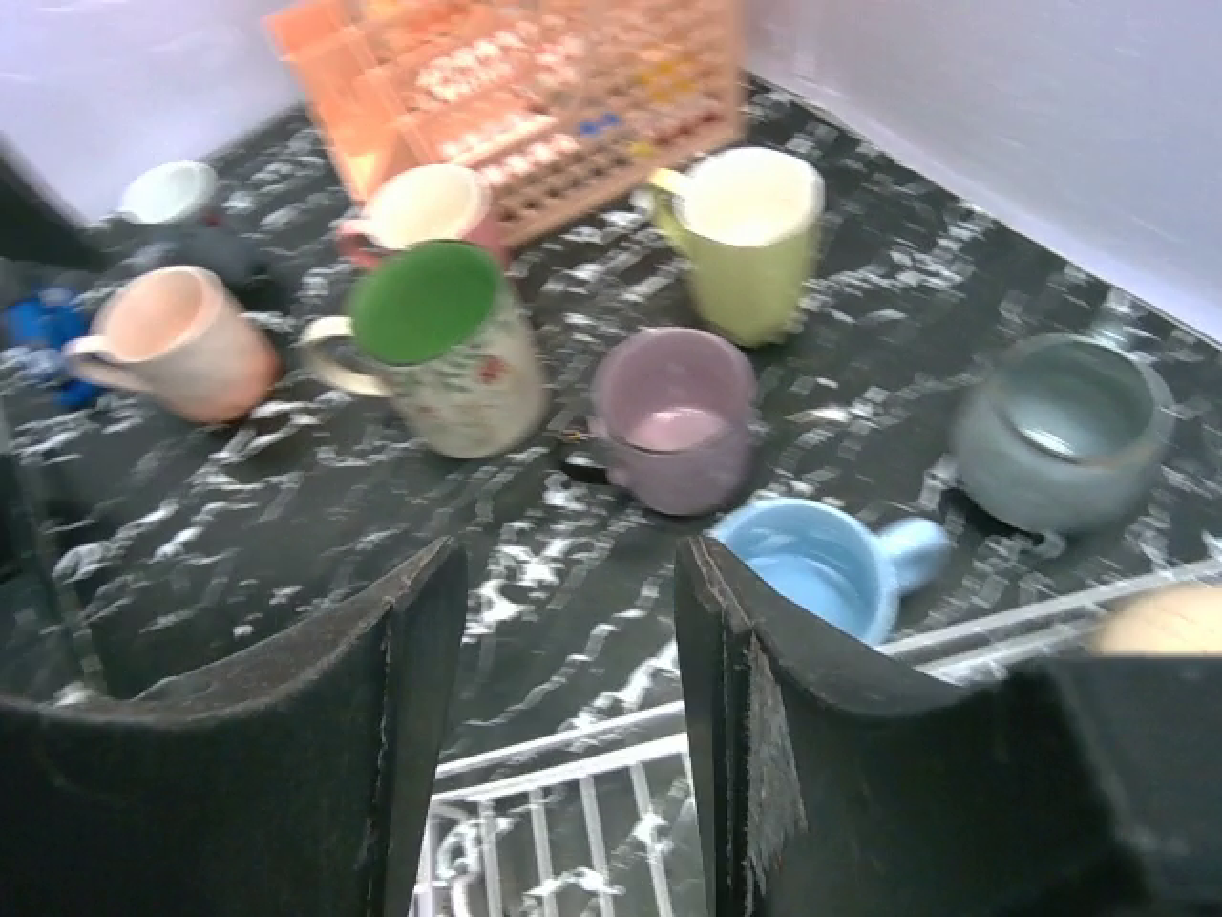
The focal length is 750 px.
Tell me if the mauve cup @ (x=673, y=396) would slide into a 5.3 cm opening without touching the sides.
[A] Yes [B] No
[B] No
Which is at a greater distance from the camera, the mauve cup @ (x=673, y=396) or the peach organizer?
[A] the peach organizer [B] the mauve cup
[A] the peach organizer
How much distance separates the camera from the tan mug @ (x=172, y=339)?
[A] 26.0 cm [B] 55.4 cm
[B] 55.4 cm
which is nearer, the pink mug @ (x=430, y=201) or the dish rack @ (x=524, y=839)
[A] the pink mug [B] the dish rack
[B] the dish rack
